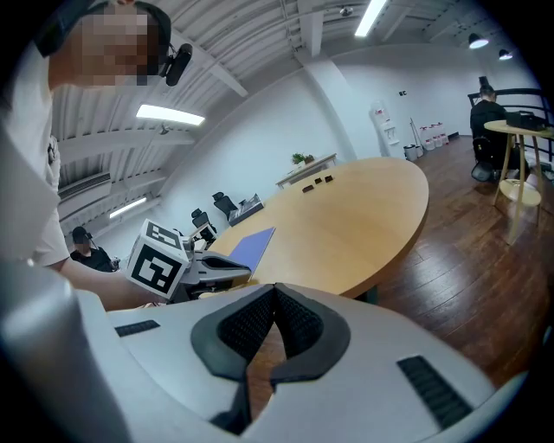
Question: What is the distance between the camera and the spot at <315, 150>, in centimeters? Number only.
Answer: 252.4

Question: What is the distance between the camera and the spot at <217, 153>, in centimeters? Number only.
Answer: 287.2

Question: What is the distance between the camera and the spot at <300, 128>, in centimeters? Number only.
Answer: 236.8

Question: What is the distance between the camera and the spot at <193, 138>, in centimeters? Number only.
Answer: 269.8

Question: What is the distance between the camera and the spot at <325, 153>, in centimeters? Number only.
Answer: 250.6

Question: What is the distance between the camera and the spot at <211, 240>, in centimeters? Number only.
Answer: 337.3

